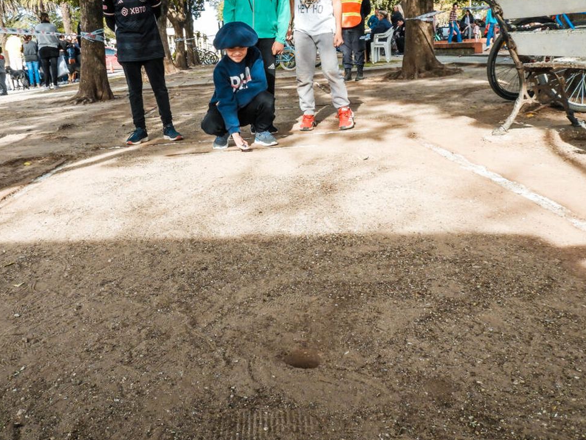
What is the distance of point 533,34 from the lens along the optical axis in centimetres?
468

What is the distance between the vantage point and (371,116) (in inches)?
266

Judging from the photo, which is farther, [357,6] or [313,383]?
[357,6]

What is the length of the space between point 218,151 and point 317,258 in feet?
8.68

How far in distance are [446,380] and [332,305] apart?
61 cm

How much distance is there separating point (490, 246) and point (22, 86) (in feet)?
70.9

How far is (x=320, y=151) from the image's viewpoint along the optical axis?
195 inches

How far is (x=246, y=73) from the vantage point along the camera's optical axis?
16.9 ft

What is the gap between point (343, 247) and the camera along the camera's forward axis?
296 centimetres

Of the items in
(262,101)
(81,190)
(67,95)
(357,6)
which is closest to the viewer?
(81,190)

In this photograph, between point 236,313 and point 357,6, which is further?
point 357,6

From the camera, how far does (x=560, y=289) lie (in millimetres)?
2448

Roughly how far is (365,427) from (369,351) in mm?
389

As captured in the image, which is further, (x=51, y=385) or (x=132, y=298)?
(x=132, y=298)

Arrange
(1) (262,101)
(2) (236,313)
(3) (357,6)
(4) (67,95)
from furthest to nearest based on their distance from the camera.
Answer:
(4) (67,95)
(3) (357,6)
(1) (262,101)
(2) (236,313)

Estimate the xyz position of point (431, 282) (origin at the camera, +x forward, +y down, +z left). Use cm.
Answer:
(254, 27, -61)

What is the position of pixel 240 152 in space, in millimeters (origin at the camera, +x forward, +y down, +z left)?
(5114, -632, 492)

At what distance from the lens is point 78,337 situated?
227 cm

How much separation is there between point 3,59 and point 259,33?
1547 cm

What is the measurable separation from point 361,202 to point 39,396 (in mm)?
2234

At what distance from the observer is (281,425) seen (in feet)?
5.74

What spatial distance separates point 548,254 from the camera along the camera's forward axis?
2.76 metres

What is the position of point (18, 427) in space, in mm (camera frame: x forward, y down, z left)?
(1783, 662, 881)
